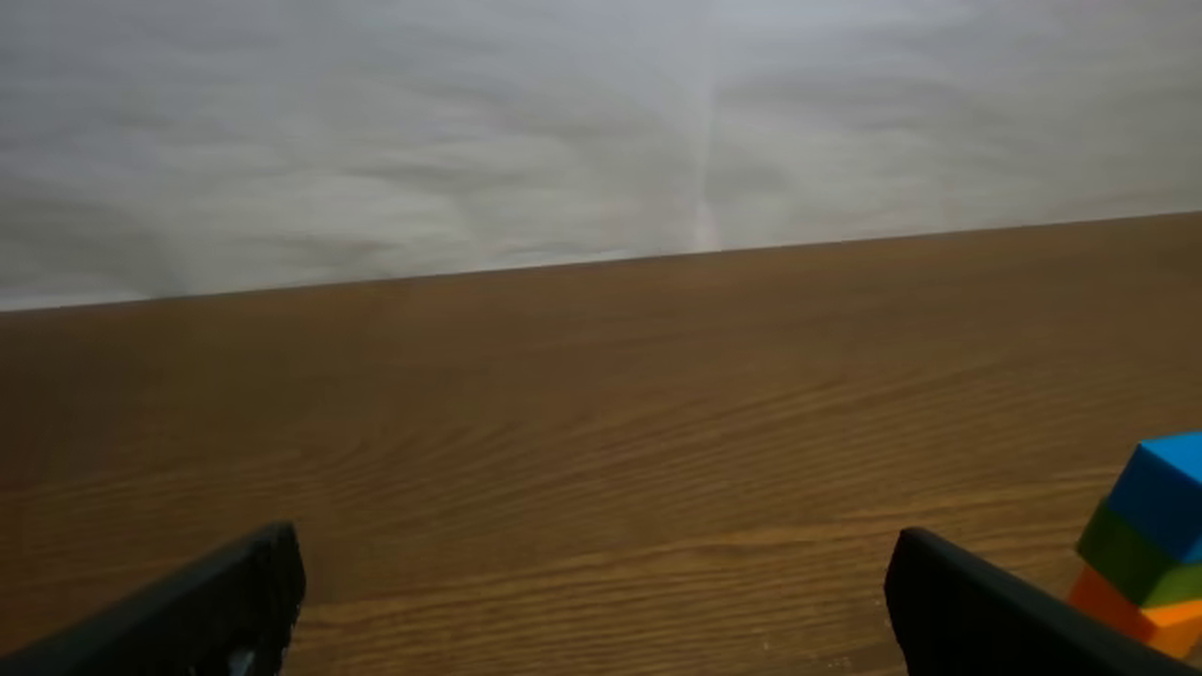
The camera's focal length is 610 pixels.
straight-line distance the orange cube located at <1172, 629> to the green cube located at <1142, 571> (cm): 2.1
